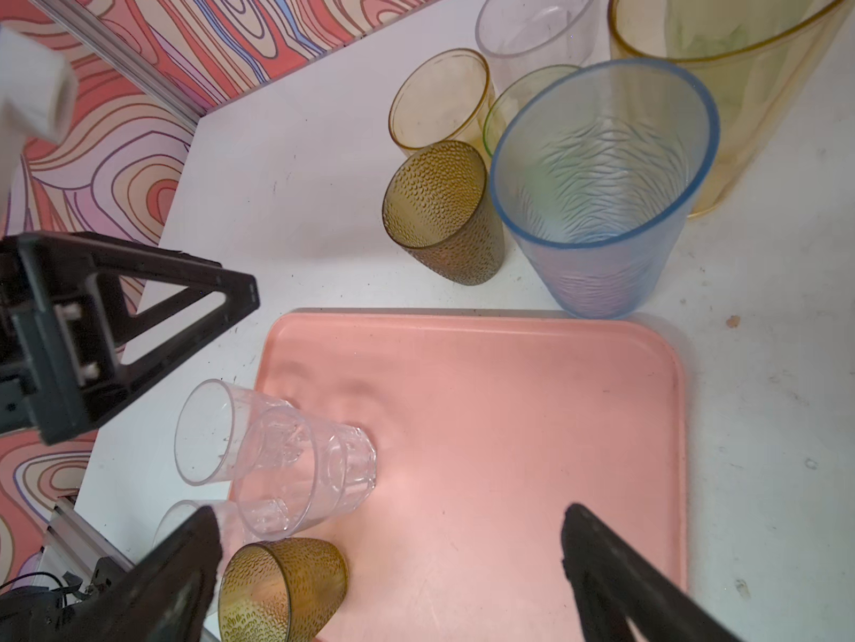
Distance from the fingertips to the dimpled olive-brown tumbler at column 285, row 580: 20.2 centimetres.
Along where the gripper points, the separation between its tips and the salmon-pink tray at column 517, row 418 is 14.9 centimetres.
The lateral correction needed for the salmon-pink tray at column 517, row 418 is to the right.
